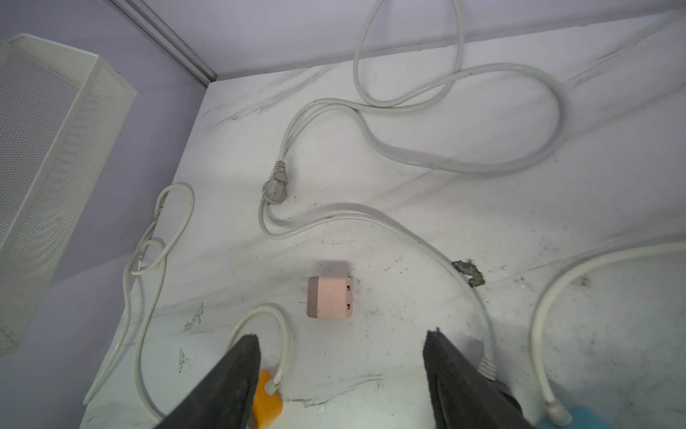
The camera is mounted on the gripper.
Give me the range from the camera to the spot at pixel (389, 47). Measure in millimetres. about 371 mm
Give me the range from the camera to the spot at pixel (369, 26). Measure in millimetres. about 324 mm
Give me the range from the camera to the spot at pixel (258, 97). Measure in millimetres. about 448 mm
